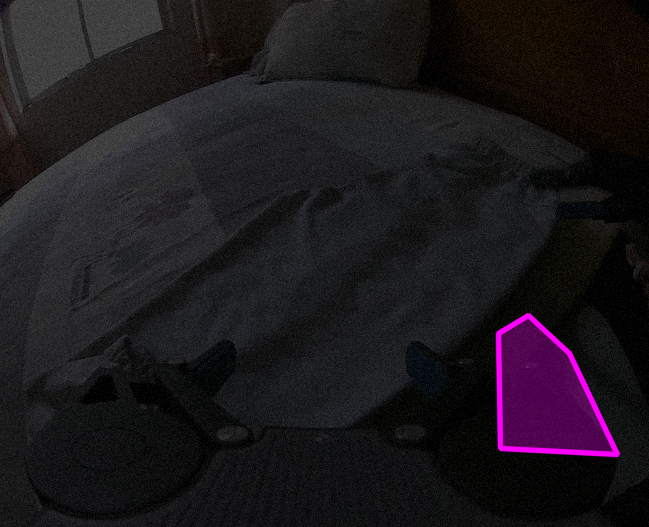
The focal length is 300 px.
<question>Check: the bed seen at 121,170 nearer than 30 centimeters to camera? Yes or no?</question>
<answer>no</answer>
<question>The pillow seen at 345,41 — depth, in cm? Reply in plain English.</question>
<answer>The distance between the lens and the pillow seen at 345,41 is 72.0 centimeters.</answer>
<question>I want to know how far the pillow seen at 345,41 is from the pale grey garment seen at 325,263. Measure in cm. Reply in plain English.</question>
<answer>From the pillow seen at 345,41 to the pale grey garment seen at 325,263 it is 83.2 centimeters.</answer>
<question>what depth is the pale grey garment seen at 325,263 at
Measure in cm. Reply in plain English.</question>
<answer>The pale grey garment seen at 325,263 appears at a camera distance of 29.0 centimeters.</answer>
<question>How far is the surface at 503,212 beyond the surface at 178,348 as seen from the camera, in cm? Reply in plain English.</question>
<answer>Compared with the surface at 178,348, the surface at 503,212 is farther from the lens by 6.5 centimeters.</answer>
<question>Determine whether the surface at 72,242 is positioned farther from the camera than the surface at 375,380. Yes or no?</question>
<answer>yes</answer>
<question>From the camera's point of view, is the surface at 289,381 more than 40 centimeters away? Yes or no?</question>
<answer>no</answer>
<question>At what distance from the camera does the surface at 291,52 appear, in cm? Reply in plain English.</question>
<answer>The photo places the surface at 291,52 at a depth of 87.1 centimeters.</answer>
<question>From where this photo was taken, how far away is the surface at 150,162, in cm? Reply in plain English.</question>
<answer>The surface at 150,162 appears at a camera distance of 57.4 centimeters.</answer>
